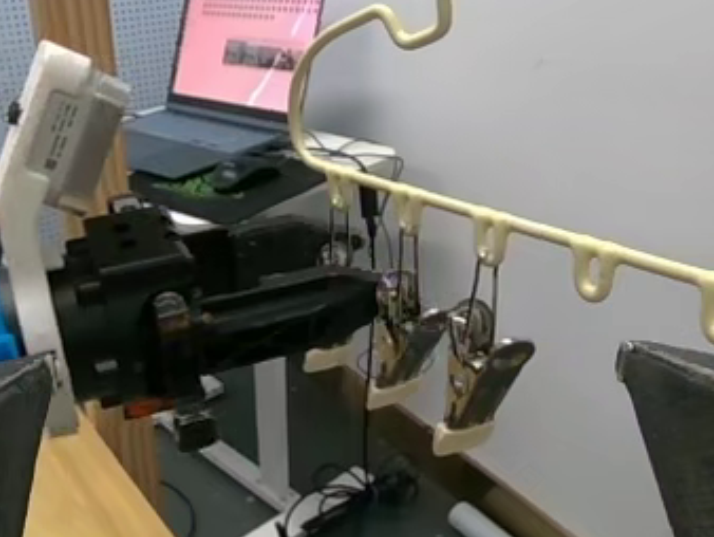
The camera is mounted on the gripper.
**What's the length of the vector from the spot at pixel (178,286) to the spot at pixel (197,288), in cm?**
1.1

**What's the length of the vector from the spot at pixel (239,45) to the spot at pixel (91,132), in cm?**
119.7

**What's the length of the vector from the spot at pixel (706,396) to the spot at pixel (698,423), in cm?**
0.4

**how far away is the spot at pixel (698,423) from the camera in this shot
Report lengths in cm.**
9.4

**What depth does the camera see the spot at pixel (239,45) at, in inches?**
53.9

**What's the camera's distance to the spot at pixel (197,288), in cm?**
25.5

